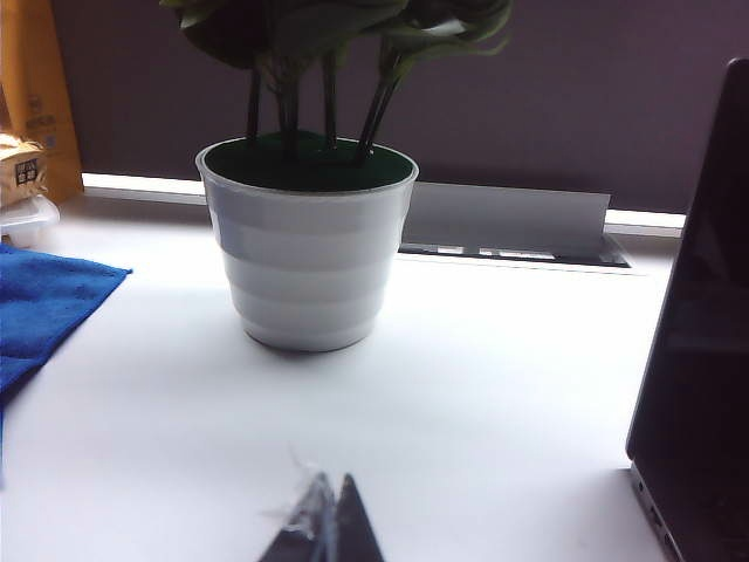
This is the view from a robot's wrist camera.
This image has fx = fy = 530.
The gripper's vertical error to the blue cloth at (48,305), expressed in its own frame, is 5.7 inches down.
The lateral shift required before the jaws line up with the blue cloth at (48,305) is 10.4 inches to the left.
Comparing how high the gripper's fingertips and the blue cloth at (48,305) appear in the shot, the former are lower.
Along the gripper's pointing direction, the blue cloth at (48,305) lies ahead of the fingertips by 11.8 inches.
